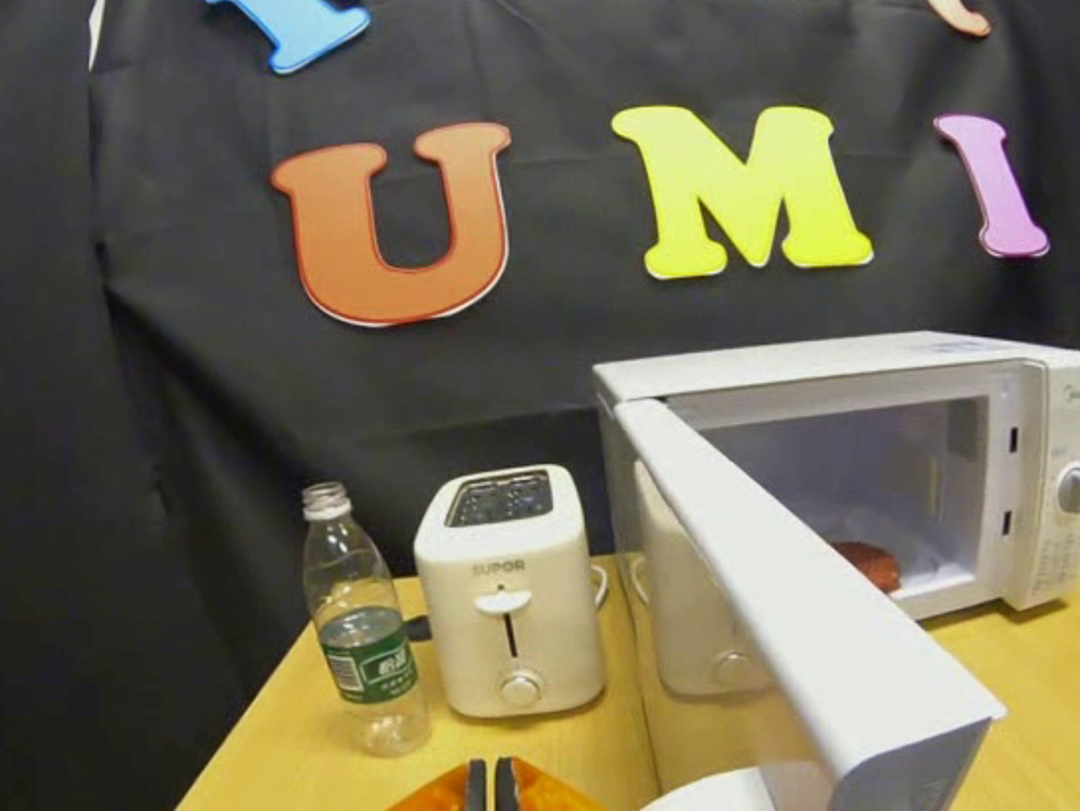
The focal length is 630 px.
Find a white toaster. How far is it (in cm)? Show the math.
Location: (516, 593)
Edges: (428, 611), (593, 576)
Apparent span = sqrt((593 - 428)**2 + (611 - 576)**2) = 169 px
Physical span ~ 11.0 cm
Distance from the camera = focal length * physical span / apparent span = 630 * 11.0 / 169 = 41.0 cm
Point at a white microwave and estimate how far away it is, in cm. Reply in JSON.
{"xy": [902, 445], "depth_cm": 50.0}
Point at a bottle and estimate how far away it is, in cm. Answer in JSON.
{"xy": [347, 589], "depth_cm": 36.7}
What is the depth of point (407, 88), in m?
0.67
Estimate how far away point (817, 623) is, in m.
0.11
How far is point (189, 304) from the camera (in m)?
0.68
